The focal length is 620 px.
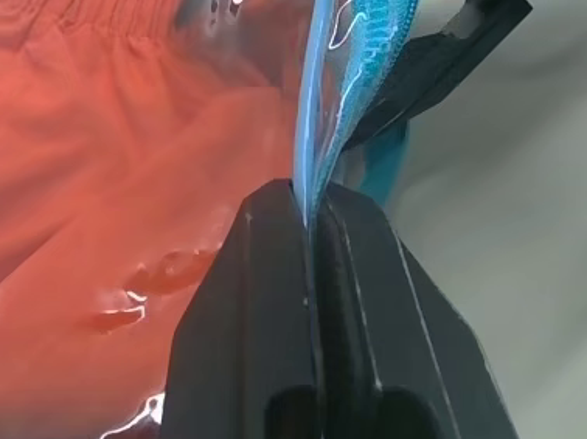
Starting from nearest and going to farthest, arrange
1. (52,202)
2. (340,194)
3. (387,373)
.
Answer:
(387,373) < (340,194) < (52,202)

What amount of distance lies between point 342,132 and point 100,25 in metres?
0.104

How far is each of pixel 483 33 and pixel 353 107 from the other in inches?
3.24

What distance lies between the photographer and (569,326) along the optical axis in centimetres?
16.4

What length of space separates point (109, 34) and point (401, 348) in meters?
0.134

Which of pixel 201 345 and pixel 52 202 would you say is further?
pixel 52 202

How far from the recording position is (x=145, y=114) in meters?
0.151

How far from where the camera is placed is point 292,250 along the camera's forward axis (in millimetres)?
73

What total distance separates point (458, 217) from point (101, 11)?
11.6 cm

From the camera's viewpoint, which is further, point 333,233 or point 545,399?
point 545,399

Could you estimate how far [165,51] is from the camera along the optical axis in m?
0.161

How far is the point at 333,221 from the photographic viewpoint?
0.079 metres

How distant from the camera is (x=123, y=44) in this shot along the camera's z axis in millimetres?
162

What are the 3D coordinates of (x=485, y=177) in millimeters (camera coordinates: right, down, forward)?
(55, -12, 180)

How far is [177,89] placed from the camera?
0.155m

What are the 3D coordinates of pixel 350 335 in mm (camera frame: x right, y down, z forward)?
(6, 12, 65)

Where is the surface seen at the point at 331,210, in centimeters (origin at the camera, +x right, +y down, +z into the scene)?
(0.5, -0.1, 8.1)

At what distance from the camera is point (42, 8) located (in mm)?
166

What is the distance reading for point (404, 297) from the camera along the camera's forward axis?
0.224 feet

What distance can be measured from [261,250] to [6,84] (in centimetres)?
11.6

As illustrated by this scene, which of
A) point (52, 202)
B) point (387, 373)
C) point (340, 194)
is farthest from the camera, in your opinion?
point (52, 202)

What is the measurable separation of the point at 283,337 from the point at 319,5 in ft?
0.202

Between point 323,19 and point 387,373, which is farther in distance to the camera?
point 323,19
